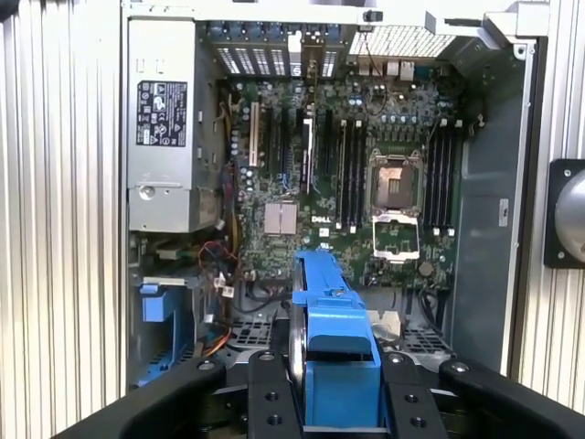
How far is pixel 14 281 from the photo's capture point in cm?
54.2

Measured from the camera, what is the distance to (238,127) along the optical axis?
1.611 ft

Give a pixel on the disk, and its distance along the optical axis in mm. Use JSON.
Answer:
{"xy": [335, 343], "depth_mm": 97}

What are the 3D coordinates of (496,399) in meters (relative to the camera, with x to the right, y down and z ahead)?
(0.051, 0.045, 0.090)

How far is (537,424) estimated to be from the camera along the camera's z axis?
80 millimetres

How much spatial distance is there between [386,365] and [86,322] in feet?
1.883

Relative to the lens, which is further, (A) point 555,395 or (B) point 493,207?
(A) point 555,395

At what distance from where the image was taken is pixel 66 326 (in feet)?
1.785

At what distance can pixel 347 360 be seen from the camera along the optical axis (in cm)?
9.8

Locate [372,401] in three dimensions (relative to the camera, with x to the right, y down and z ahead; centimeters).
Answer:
(2.1, 4.8, 9.5)

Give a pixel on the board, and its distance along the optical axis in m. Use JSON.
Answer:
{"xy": [365, 184], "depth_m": 0.496}

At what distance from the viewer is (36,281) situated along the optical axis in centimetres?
54.2

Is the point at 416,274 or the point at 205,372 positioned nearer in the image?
the point at 205,372

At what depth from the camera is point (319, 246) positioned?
0.505 m

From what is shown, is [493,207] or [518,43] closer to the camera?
[518,43]

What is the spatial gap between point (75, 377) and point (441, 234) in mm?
592

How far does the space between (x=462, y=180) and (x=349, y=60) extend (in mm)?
223

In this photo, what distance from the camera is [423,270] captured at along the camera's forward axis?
50.1 centimetres

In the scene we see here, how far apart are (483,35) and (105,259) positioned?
563mm
